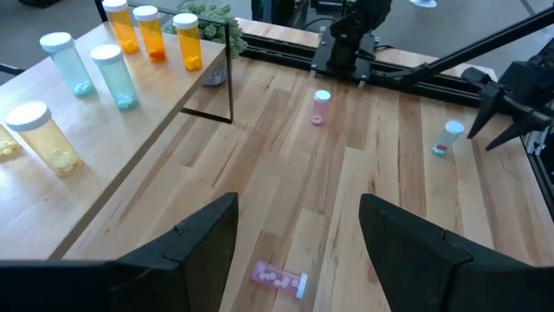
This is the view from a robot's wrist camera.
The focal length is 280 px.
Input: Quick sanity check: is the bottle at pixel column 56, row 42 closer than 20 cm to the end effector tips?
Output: nope
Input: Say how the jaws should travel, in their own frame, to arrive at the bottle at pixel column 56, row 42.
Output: left by 22.2 cm / up by 6.9 cm / forward by 18.8 cm
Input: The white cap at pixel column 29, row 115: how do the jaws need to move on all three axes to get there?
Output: left by 18.8 cm / up by 1.6 cm / forward by 9.9 cm
